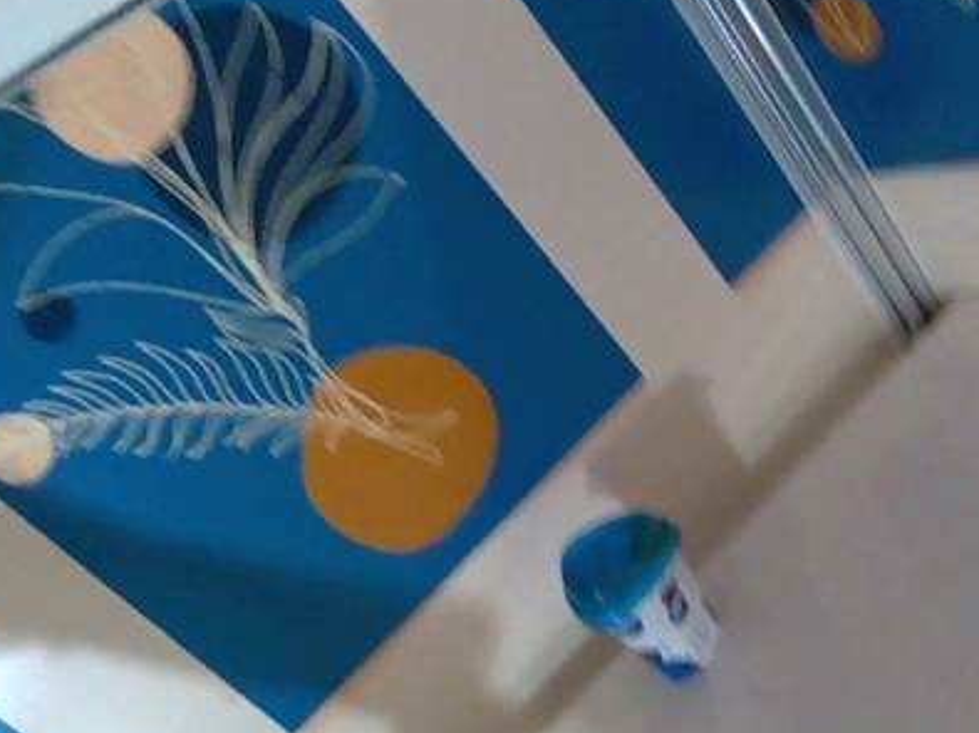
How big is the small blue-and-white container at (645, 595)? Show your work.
Real size ~ 12.3 cm
Edges: (605, 522), (668, 675)
Size in pixels = sqrt((668 - 605)**2 + (675 - 522)**2) = 165 px
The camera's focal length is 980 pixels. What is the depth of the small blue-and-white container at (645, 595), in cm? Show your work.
Depth = focal length * real size / size in pixels = 980 * 12.3 / 165 = 73.1 cm
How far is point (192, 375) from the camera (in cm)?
69.6
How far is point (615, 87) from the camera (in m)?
0.752
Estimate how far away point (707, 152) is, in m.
0.790
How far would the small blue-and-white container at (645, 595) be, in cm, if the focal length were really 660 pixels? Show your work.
Depth = focal length * real size / size in pixels = 660 * 12.3 / 165 = 49.2 cm
